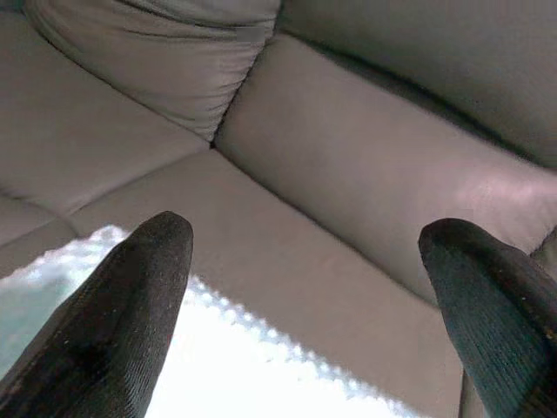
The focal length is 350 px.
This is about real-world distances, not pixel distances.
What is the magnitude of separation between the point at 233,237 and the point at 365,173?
0.772 feet

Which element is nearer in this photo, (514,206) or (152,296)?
(152,296)

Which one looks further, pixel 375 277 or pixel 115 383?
pixel 375 277

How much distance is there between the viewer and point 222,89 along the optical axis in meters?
0.695

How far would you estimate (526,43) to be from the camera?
17.94 inches

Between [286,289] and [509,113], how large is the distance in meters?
0.405

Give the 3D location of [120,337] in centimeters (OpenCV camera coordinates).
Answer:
(-2.7, 2.2, 5.9)

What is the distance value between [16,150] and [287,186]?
427 mm

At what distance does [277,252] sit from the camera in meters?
0.554

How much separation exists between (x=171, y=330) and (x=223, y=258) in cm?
43.0

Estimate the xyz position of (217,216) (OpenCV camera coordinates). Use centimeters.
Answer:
(-10.3, 2.0, 57.1)

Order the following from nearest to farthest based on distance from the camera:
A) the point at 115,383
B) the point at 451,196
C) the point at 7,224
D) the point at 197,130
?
the point at 115,383 → the point at 7,224 → the point at 451,196 → the point at 197,130

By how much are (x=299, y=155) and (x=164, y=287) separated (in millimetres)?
553

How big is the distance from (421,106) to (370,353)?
0.386 metres

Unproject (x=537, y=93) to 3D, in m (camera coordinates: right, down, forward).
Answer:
(0.340, -0.147, 0.477)

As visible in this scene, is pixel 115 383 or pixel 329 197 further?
pixel 329 197

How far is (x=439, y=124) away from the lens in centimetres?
56.7

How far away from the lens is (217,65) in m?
0.680

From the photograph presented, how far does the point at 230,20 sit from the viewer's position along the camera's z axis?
64.9cm

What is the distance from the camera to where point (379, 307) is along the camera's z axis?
544 millimetres

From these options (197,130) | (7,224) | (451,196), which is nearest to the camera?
(7,224)

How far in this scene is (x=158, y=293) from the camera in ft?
0.251

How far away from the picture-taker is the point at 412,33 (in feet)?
1.703
